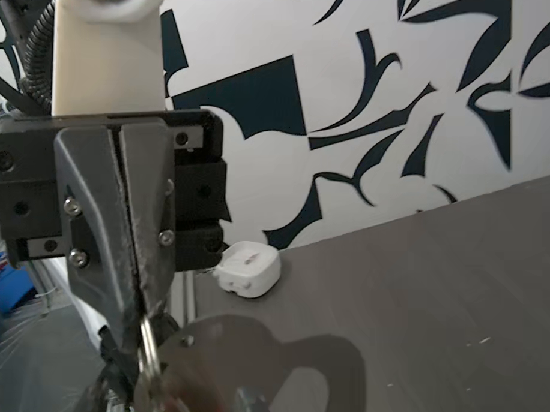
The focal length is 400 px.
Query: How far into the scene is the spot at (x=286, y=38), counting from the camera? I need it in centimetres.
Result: 64.6 centimetres
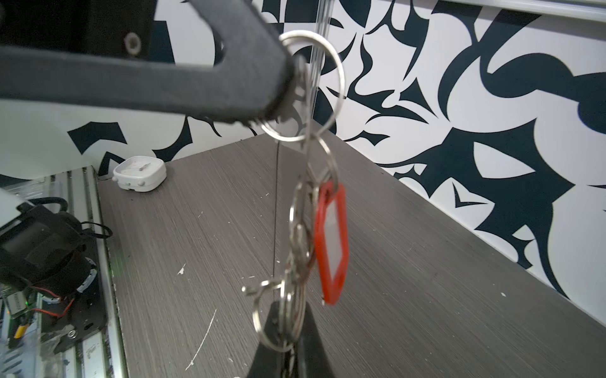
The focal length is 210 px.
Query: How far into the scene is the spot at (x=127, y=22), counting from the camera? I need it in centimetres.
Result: 7.0 centimetres
